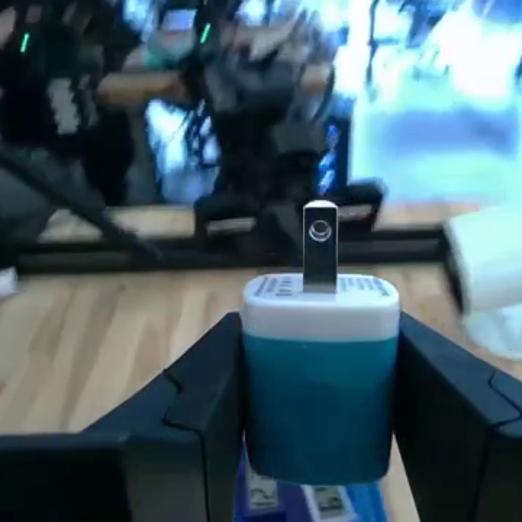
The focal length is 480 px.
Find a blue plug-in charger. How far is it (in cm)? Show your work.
Location: (319, 316)
Edge pixels: (244, 342), (396, 342)
Size in the image = 396 - 244 = 152 px
Actual size ≈ 2.7 cm
Distance from the camera = focal length * actual size / size in the image = 480 * 2.7 / 152 = 8.5 cm
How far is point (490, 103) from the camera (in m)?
3.47
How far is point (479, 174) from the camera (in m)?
2.58
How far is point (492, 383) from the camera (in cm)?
7.1
